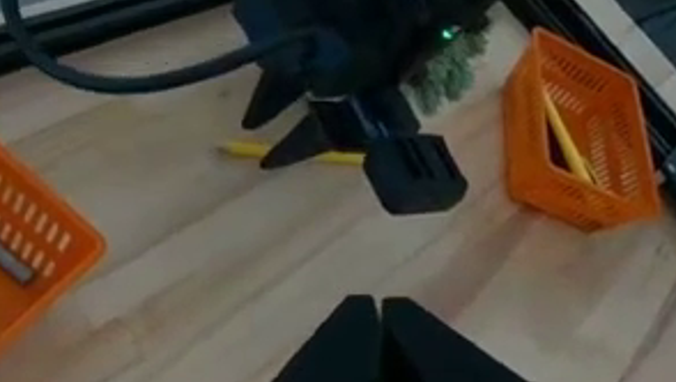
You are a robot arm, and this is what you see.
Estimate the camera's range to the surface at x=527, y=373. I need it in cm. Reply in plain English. About 49.9 centimeters.
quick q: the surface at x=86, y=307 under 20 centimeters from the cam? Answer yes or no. no
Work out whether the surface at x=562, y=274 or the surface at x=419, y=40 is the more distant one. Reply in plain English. My answer is the surface at x=562, y=274.
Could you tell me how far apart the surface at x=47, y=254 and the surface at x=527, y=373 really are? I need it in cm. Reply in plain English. Just about 31.8 centimeters.
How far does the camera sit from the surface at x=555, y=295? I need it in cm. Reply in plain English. It's 55.2 centimeters away.
